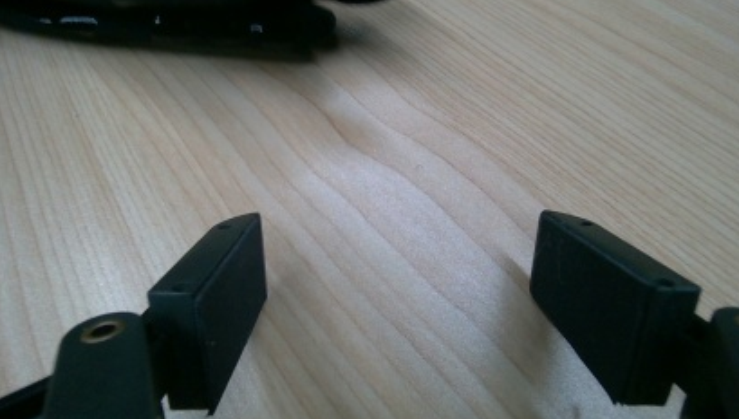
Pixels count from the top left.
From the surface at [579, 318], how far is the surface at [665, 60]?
about 5.2 in
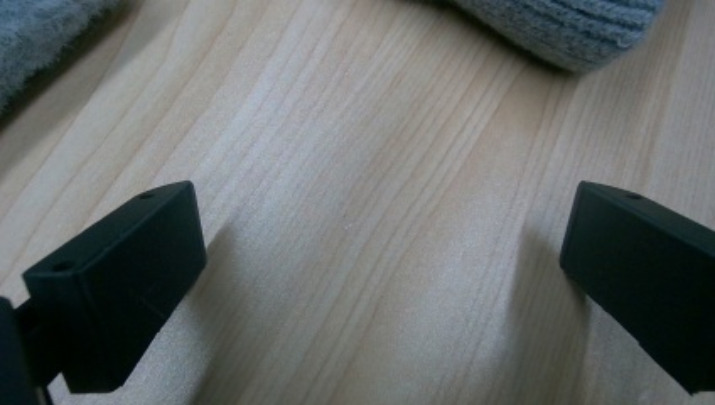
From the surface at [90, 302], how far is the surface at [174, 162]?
about 2.4 in
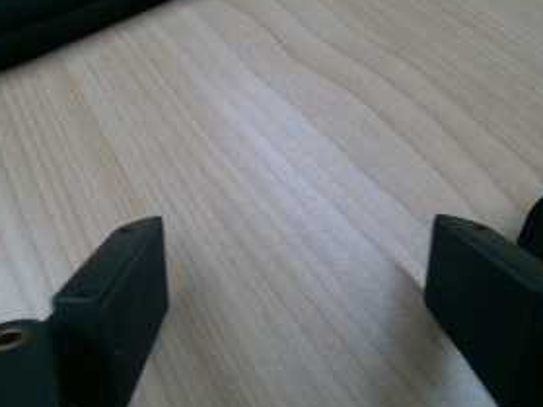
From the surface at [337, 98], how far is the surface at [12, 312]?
about 4.4 in
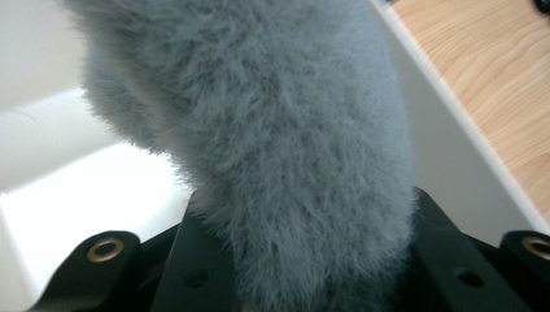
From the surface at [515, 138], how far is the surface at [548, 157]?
about 1.7 in
